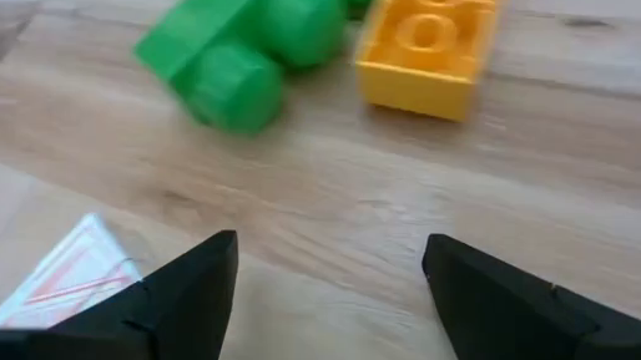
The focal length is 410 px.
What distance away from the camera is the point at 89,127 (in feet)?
0.44

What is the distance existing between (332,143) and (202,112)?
41 millimetres

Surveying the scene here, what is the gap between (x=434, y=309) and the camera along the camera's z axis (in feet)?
0.32

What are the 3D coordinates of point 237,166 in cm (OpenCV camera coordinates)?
(-2.5, -0.4, 11.8)

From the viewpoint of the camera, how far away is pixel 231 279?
0.10 m

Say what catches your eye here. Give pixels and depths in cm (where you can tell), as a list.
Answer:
- green brick [258, 42]: 12.9 cm
- white picture card [59, 285]
- yellow brick [439, 23]: 11.5 cm

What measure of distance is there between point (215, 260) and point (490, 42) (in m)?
0.10

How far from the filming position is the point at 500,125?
110 millimetres

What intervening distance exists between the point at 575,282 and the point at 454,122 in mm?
49

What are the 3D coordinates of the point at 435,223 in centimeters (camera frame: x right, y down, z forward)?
(2.9, 1.1, 10.4)

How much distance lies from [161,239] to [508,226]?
9.2 cm

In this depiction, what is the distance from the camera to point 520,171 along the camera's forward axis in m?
0.10

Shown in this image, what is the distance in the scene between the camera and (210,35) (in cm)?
11.8

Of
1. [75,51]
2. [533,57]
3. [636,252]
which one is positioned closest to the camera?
[636,252]

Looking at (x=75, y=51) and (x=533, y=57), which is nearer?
(x=533, y=57)

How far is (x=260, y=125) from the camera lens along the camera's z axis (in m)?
0.12

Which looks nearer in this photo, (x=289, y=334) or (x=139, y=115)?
(x=289, y=334)

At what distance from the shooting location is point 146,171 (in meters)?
0.12
